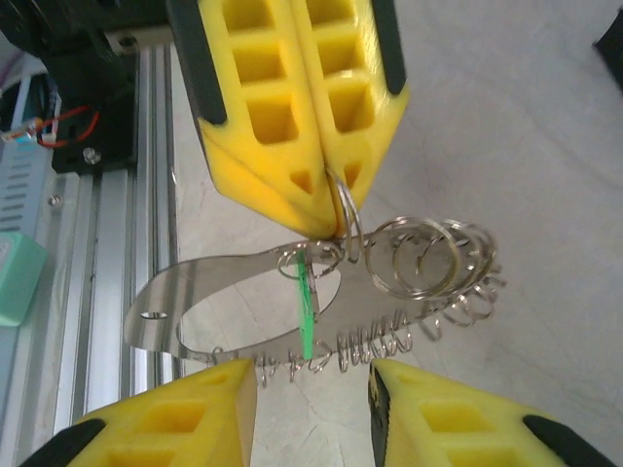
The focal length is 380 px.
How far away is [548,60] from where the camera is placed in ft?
1.394

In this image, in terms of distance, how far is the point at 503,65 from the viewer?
420 millimetres

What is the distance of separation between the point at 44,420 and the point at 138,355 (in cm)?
6.5

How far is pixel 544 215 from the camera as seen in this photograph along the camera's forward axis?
324 millimetres

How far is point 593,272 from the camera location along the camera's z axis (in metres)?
0.298

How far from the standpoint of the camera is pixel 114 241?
303mm

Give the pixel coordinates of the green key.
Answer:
[306, 311]

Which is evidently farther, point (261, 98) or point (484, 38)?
point (484, 38)

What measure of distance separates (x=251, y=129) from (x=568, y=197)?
1.138 ft

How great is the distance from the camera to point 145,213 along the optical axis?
317 mm

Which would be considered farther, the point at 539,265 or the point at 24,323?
the point at 539,265

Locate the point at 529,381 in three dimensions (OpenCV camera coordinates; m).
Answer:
(0.151, 0.100, 0.257)

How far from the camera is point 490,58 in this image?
0.425 metres

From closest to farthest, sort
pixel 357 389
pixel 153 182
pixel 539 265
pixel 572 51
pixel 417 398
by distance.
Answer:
pixel 417 398 → pixel 357 389 → pixel 539 265 → pixel 153 182 → pixel 572 51

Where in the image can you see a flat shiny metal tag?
(185, 297)

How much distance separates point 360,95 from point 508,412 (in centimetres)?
7.3

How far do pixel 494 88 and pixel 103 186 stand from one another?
0.398 meters

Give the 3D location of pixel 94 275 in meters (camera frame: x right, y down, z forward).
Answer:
(-0.162, 0.031, 0.290)

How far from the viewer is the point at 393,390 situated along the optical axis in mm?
73
